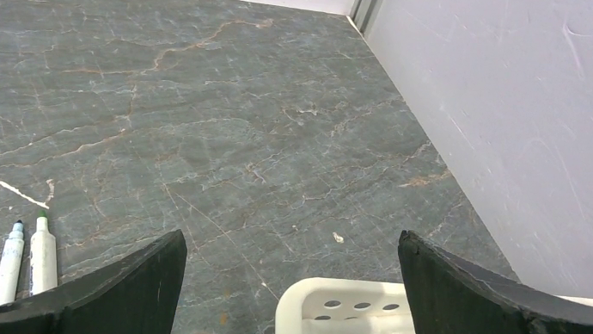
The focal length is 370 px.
fingertips—the slim white pen located at <8, 274> distance in centimeters? Answer: 16.7
